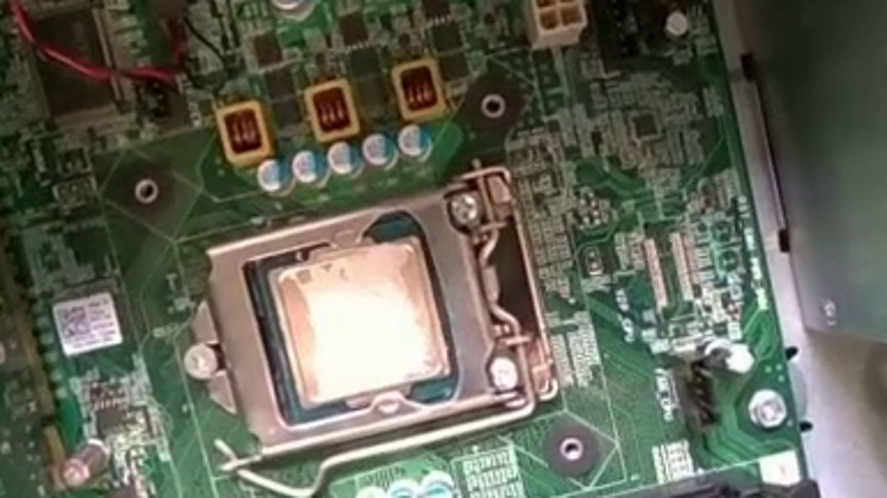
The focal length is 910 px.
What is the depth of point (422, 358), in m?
0.191
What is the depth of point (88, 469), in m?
0.187
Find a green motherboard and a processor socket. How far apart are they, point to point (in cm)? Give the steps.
Green motherboard: pixel (392, 107), depth: about 18.9 cm
Processor socket: pixel (378, 326), depth: about 19.0 cm
Gap in the image plane: about 4.6 cm
Depth gap = 19.0 - 18.9 = 0.1 cm
Total distance = sqrt(gap in the image plane^2 + depth gap^2) = sqrt(4.6^2 + 0.1^2) = 4.6 cm
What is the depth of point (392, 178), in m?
0.191
